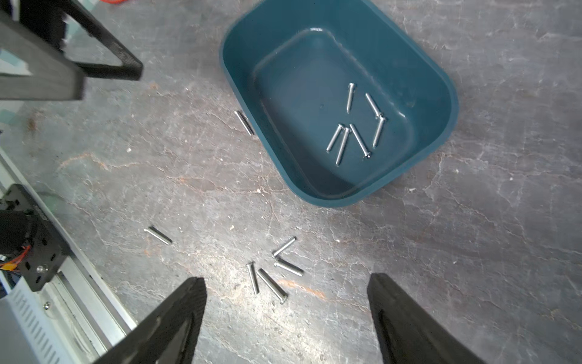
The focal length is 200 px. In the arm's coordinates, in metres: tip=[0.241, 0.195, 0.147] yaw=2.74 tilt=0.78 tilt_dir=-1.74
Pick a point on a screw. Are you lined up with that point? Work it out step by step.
Screw: pixel (360, 142)
Spot straight below the gripper: (316, 262)
Offset right in the image ≈ 0.059 m
Offset up in the image ≈ 0.127 m
Image right, in the arm's axes = (cos(yaw), sin(yaw)) = (cos(2.74), sin(2.74)) = (-0.920, 0.391)
Image up, in the arm's axes = (-sin(yaw), cos(yaw)) = (-0.391, -0.920)
Move = offset right · image right + offset up · image up = 0.059 · (-0.920, 0.391) + 0.127 · (-0.391, -0.920) = (-0.104, -0.094) m
New position = tip + move = (0.241, 0.195) + (-0.104, -0.094) = (0.137, 0.101) m
Length of the move = √((-0.104)² + (-0.094)²) = 0.140 m
Lined up (within 0.02 m)? 0.140 ≥ 0.02, so no
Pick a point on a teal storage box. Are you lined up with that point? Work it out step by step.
Teal storage box: pixel (298, 48)
Spot straight below the gripper: (316, 262)
Offset right in the image ≈ -0.015 m
Offset up in the image ≈ 0.273 m
Image right, in the arm's axes = (cos(yaw), sin(yaw)) = (cos(2.74), sin(2.74)) = (-0.920, 0.391)
Image up, in the arm's axes = (-sin(yaw), cos(yaw)) = (-0.391, -0.920)
Move = offset right · image right + offset up · image up = -0.015 · (-0.920, 0.391) + 0.273 · (-0.391, -0.920) = (-0.093, -0.257) m
New position = tip + move = (0.241, 0.195) + (-0.093, -0.257) = (0.148, -0.062) m
Length of the move = √((-0.093)² + (-0.257)²) = 0.273 m
Lined up (within 0.02 m)? 0.273 ≥ 0.02, so no
